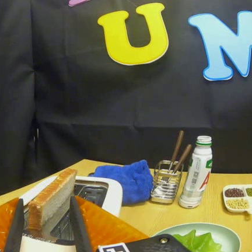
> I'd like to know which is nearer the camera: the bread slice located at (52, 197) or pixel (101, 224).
pixel (101, 224)
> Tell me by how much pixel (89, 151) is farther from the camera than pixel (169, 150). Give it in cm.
15.1
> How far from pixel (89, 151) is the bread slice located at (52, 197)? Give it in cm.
73.0
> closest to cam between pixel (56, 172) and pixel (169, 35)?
pixel (169, 35)
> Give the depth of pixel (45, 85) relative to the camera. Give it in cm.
92.6
